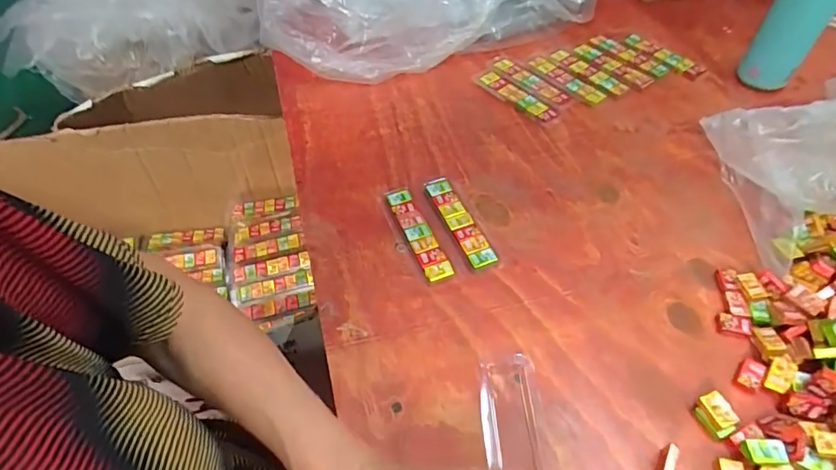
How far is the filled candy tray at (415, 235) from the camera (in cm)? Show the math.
Opposite edges: (395, 189), (443, 279)
Actual size ≈ 10.2 cm
Apparent size = √((443 - 395)² + (279 - 189)²) = 102 px
Focal length ≈ 490 px
Distance = focal length × actual size / apparent size = 490 × 10.2 / 102 = 49.0 cm
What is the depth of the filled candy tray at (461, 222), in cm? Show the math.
Opposite edges: (433, 179), (487, 266)
Actual size ≈ 10.4 cm
Apparent size = √((487 - 433)² + (266 - 179)²) = 102 px
Distance = focal length × actual size / apparent size = 490 × 10.4 / 102 = 50.0 cm
